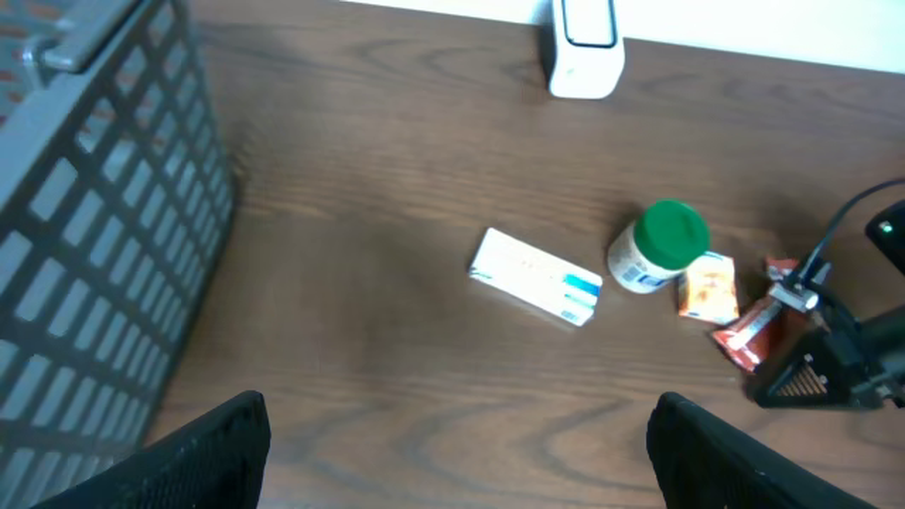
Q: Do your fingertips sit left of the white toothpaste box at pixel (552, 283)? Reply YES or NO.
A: YES
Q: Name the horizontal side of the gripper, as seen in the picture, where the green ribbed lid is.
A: right
